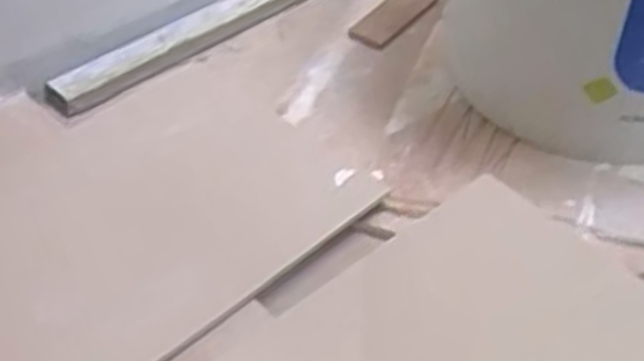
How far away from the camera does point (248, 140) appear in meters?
0.766

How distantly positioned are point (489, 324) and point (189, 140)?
5.951 ft

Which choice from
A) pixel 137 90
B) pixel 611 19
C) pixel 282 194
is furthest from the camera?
pixel 137 90

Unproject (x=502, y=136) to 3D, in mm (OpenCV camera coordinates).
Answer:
(145, -36, 767)

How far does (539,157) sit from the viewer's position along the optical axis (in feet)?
2.460

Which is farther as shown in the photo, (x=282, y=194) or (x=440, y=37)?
(x=440, y=37)

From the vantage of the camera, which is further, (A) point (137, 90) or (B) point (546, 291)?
(B) point (546, 291)

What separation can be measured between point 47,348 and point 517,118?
0.399 meters

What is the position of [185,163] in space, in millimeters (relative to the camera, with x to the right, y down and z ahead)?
(-105, -13, 739)

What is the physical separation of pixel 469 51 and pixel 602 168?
0.468 feet

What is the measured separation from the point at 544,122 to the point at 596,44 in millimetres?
92

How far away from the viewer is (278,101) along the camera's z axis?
81.1 centimetres

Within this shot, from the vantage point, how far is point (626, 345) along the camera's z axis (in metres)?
2.350

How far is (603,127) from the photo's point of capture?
0.721 meters

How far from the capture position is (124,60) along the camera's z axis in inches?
33.48

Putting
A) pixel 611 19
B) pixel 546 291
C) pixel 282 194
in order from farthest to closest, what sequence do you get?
1. pixel 546 291
2. pixel 282 194
3. pixel 611 19

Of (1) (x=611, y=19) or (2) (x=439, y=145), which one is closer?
(1) (x=611, y=19)

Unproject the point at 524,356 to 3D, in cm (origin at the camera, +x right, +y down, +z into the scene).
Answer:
(51.9, 45.2, 243.2)

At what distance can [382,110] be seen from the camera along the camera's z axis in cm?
79.7

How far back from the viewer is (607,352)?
7.777ft

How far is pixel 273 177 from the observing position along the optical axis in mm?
737

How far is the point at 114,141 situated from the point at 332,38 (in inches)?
9.16

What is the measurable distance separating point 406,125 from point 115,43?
0.270 metres
